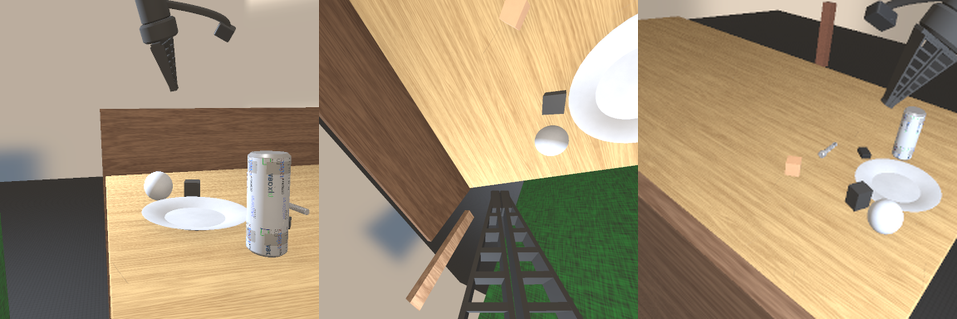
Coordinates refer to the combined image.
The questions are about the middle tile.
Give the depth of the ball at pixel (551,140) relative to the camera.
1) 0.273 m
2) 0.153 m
1
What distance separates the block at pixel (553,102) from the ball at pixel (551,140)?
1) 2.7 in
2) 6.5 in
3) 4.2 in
1
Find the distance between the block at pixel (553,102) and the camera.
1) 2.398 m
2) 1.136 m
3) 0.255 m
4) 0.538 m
3
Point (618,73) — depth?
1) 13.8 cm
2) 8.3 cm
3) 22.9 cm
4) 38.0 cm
3
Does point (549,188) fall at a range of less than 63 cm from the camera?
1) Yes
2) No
2
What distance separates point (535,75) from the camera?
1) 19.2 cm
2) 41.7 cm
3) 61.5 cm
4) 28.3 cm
4
